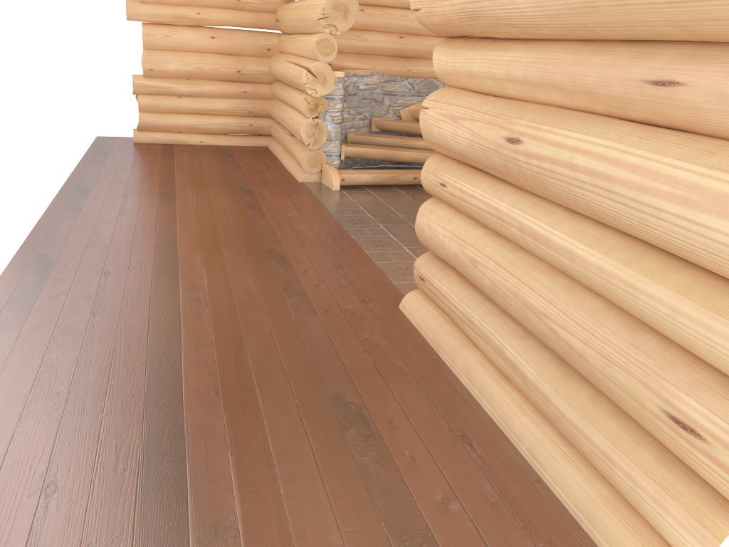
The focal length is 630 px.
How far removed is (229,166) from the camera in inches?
377

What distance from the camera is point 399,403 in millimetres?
3517

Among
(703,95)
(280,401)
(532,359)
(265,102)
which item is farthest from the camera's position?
(265,102)

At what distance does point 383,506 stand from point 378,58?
8347 mm

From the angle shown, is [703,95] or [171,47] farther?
[171,47]

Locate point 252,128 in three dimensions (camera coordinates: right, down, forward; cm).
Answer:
(-202, -262, 1140)

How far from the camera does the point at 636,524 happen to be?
2508 millimetres

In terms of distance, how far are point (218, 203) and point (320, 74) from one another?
2340mm

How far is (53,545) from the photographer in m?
2.39

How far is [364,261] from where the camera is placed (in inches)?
228

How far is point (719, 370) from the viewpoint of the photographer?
2.21 m

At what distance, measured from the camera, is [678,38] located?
2367mm

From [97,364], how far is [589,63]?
3.09 metres

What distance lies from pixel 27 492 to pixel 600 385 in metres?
2.46

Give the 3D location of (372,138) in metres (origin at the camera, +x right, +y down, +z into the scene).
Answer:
(0.12, -2.05, 9.59)

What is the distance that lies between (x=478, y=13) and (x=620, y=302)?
1.93 m

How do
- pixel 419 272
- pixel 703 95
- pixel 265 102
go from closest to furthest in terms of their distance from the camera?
pixel 703 95
pixel 419 272
pixel 265 102

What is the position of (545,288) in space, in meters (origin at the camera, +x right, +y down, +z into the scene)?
(0.88, 0.07, 3.07)

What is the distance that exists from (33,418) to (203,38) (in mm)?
8953

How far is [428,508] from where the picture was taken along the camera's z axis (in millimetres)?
2728

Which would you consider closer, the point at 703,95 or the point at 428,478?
the point at 703,95

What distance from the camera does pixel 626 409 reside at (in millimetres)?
2526
